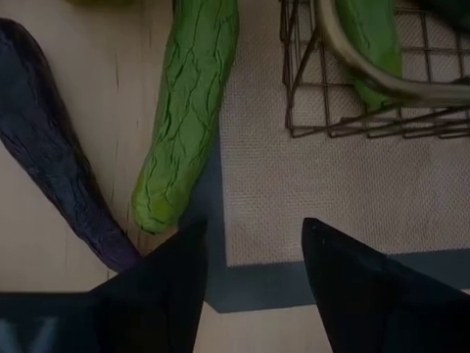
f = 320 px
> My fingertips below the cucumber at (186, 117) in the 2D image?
Yes.
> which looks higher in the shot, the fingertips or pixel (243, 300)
The fingertips are higher in the shot.
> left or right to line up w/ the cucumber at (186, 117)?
Left, as far as I can tell.
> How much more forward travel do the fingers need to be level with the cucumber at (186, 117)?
Approximately 65 millimetres.
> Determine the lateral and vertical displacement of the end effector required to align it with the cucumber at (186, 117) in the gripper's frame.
Move 33 millimetres left and 30 millimetres up.
